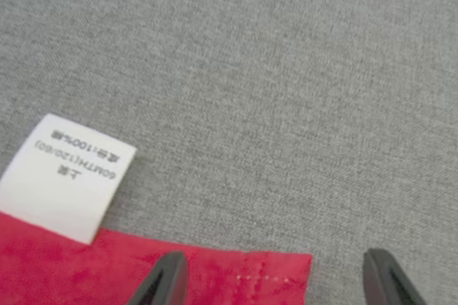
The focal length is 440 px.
How wide is the care label, so I know how far to open the claw? Answer: 0.026m
Depth of the care label from the viewer? Answer: 0.111m
